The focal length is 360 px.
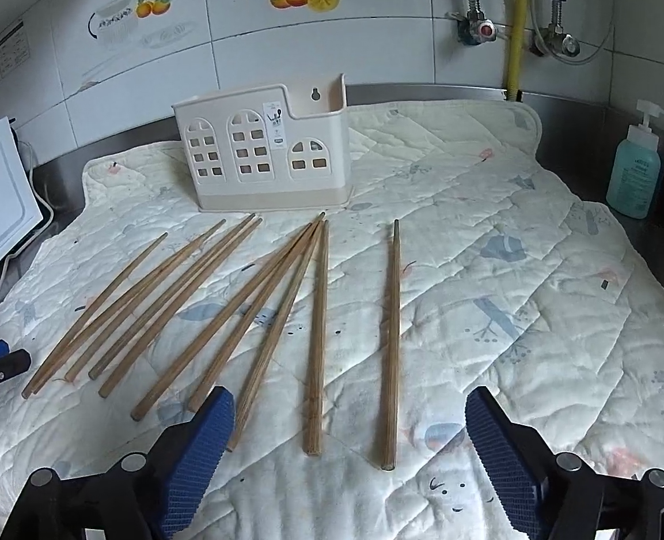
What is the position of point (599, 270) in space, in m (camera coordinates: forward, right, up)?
(0.248, 0.235, 0.005)

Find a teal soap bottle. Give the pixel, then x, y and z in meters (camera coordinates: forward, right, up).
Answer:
(636, 169), at (0.311, 0.381, 0.139)

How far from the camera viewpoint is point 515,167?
0.453 meters

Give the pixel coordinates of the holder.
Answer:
(265, 157)

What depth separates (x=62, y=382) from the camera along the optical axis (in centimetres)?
21.3

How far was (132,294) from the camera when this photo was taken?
0.293 meters

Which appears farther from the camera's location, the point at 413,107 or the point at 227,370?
the point at 413,107

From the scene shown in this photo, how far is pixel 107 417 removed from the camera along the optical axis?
0.188m

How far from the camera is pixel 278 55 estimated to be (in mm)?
461

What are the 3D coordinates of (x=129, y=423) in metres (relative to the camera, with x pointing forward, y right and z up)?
(0.184, -0.131, -0.095)

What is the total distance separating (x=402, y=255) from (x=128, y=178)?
50.8cm

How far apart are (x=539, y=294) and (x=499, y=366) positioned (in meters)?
0.083

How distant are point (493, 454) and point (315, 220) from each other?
0.973 feet

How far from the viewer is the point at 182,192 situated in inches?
19.48

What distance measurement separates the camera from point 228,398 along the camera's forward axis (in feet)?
0.350

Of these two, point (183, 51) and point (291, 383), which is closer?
point (291, 383)

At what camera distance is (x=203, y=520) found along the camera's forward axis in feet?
0.441

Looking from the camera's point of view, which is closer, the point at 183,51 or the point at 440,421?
the point at 440,421

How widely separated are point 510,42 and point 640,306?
421 millimetres
